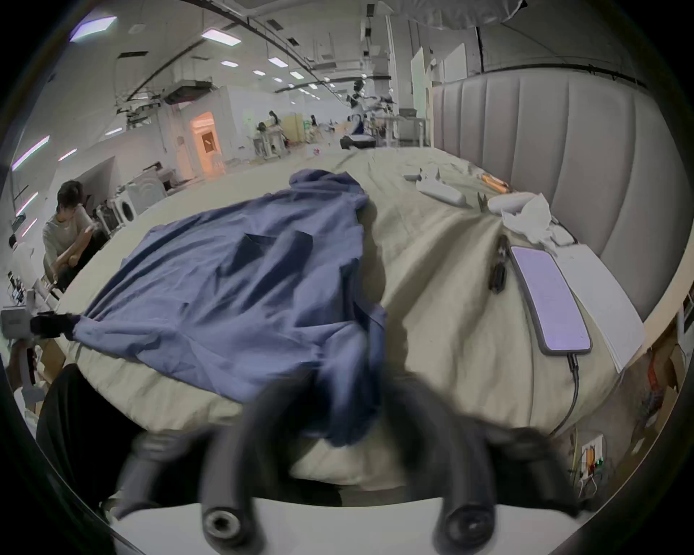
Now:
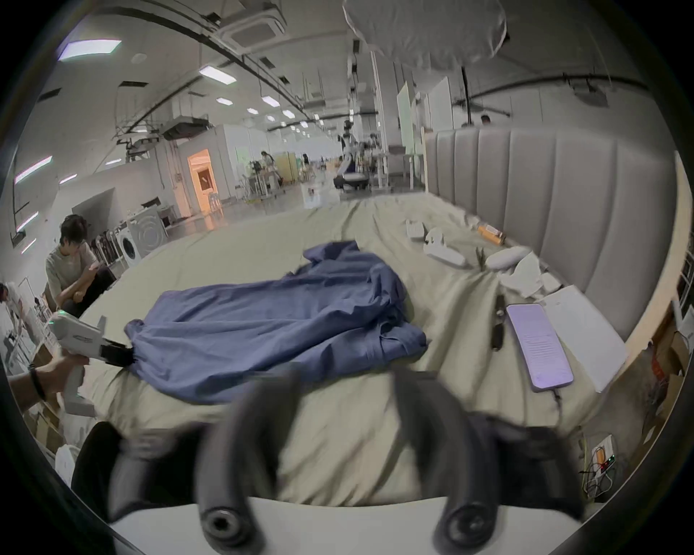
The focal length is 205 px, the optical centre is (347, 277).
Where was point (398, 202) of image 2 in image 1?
[399, 152]
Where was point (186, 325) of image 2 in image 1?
[155, 258]
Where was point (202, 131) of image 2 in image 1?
[206, 94]
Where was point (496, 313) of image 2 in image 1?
[497, 252]
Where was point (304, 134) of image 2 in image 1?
[313, 96]
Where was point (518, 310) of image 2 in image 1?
[524, 253]
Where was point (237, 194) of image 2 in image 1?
[241, 155]
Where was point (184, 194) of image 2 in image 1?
[186, 157]
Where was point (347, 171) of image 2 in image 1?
[355, 133]
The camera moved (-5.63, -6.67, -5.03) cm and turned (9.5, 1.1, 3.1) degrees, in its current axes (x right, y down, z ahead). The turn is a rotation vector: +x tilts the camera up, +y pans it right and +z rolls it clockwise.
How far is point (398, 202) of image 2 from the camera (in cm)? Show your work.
Same point in image 1: (399, 152)
Lens distortion: too large to triangulate
Depth by eye ≈ 90.4 cm
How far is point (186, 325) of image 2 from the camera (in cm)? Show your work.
Same point in image 1: (155, 258)
Lens distortion: too large to triangulate
Depth by eye ≈ 33.1 cm
